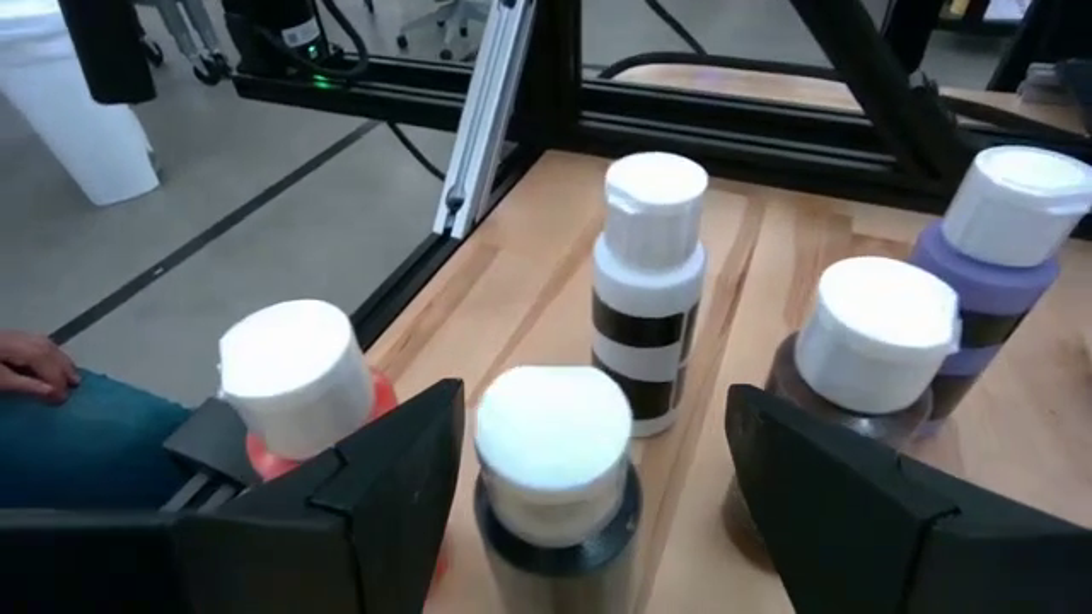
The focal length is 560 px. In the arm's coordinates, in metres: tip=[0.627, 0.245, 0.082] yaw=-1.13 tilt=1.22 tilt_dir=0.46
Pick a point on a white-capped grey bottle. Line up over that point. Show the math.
White-capped grey bottle: at (553, 461)
Where the gripper would land: (600, 404)
Offset right in the image: about -0.009 m
Offset up in the image: about -0.020 m
Image right, in the arm's axes = (cos(yaw), sin(yaw)) = (cos(-1.13), sin(-1.13)) = (0.427, -0.904)
Image up, in the arm's axes = (-sin(yaw), cos(yaw)) = (0.904, 0.427)
Move = offset right * image right + offset up * image up = -0.009 * (0.427, -0.904) + (-0.020) * (0.904, 0.427) = (-0.022, 0.000) m
Goal = tip + move = (0.627, 0.245) + (-0.022, 0.000) = (0.605, 0.245) m
Distance to move = sqrt((-0.022)^2 + 0.000^2) = 0.022 m
Lined up already (within 0.02 m)? 0.022 >= 0.02, so no
